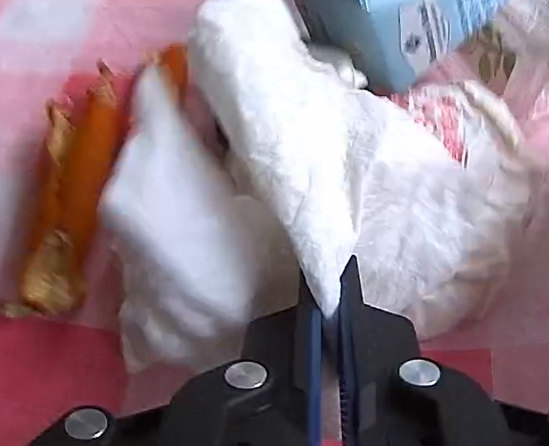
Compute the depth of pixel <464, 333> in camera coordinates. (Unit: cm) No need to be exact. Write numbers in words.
Fifteen centimetres
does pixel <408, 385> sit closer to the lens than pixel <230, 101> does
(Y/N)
Y
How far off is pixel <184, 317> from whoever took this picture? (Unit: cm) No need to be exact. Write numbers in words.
Twelve centimetres
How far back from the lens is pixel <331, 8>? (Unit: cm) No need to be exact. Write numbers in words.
Thirteen centimetres
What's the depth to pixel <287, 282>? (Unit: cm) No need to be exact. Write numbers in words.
Twelve centimetres
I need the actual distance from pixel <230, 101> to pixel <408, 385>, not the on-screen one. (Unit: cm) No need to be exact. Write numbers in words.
Seven centimetres
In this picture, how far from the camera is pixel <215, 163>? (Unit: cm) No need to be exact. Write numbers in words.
Thirteen centimetres
